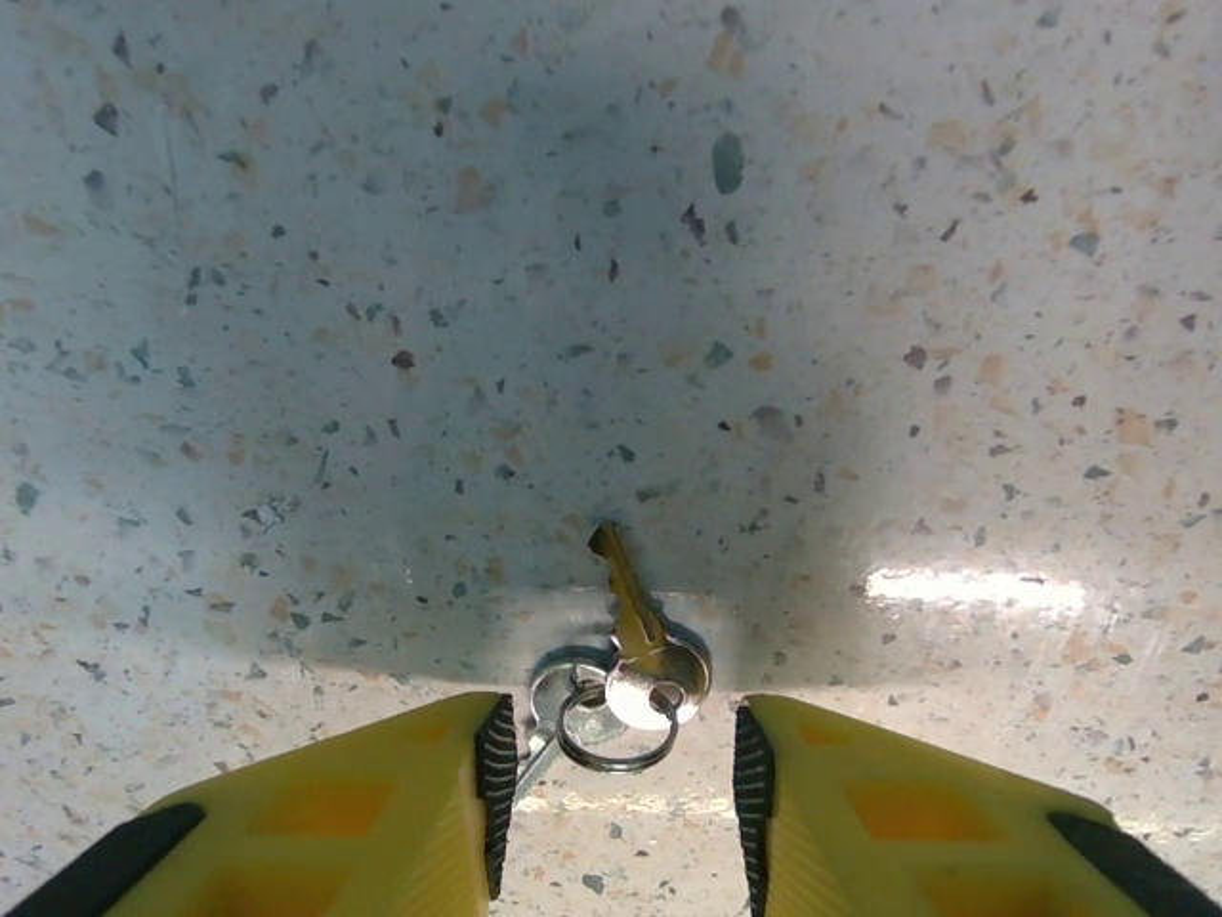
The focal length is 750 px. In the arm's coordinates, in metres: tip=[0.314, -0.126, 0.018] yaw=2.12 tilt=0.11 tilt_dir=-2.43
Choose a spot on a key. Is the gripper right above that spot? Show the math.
Key: pixel (659, 660)
Where the gripper would land: (622, 693)
Offset right in the image ≈ 0.005 m
Offset up in the image ≈ 0.006 m
Image right, in the arm's axes = (cos(yaw), sin(yaw)) = (cos(2.12), sin(2.12)) = (-0.522, 0.853)
Image up, in the arm's axes = (-sin(yaw), cos(yaw)) = (-0.853, -0.522)
Move = offset right × image right + offset up × image up = 0.005 × (-0.522, 0.853) + 0.006 × (-0.853, -0.522) = (-0.008, 0.001) m
New position = tip + move = (0.314, -0.126) + (-0.008, 0.001) = (0.306, -0.125) m
Distance to move = √((-0.008)² + 0.001²) = 0.008 m
Lined up (within 0.02 m)? 0.008 < 0.02, so yes
